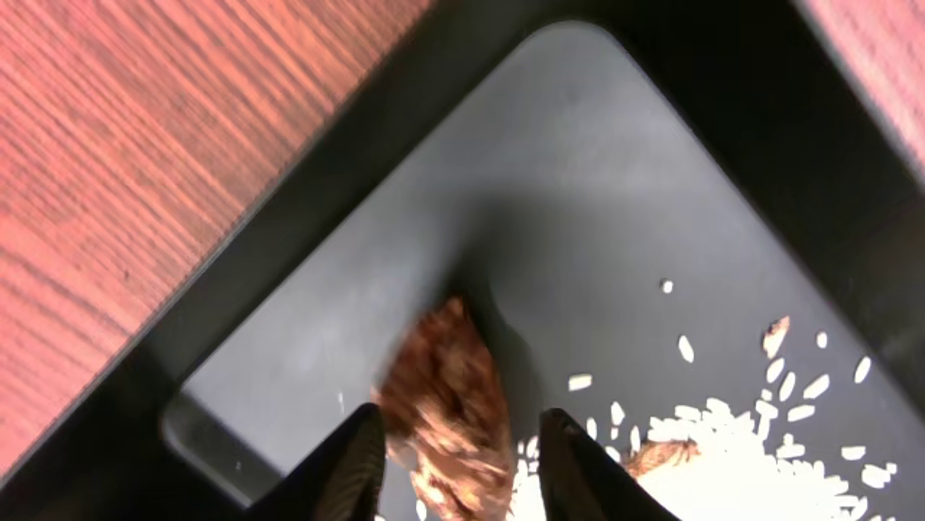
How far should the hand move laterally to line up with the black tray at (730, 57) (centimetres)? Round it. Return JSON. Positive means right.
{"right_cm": 6}
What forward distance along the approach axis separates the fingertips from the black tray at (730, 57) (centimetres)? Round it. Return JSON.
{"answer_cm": 4}
